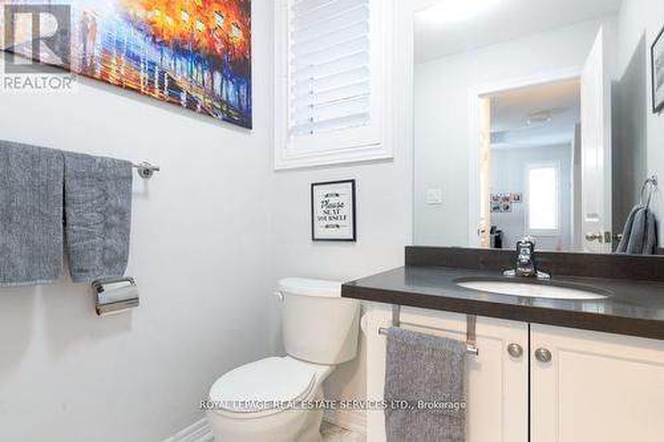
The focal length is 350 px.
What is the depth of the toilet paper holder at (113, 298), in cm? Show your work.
Endpoints: (94, 298), (138, 292)
Actual size ≈ 15.3 cm
Apparent size = √((138 - 94)² + (298 - 292)²) = 44 px
Depth = focal length · actual size / apparent size = 350 · 15.3 / 44 = 121.7 cm
